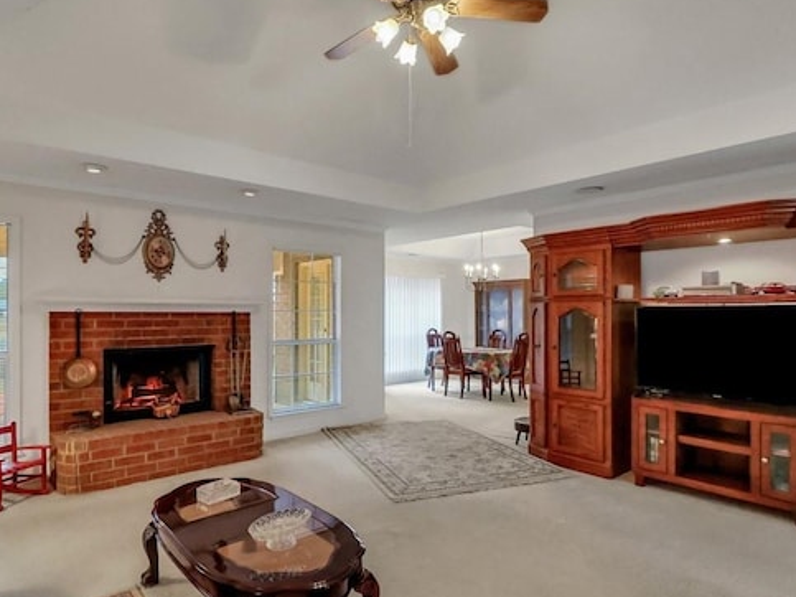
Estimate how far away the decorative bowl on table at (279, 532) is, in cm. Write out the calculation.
Edge pixels: (247, 532), (311, 515)
Actual size: about 27.5 cm
Size in the image = sqrt((311 - 247)^2 + (532 - 515)^2) = 66 px
Focal length: about 490 px
Depth = focal length * actual size / size in the image = 490 * 27.5 / 66 = 204.2 cm
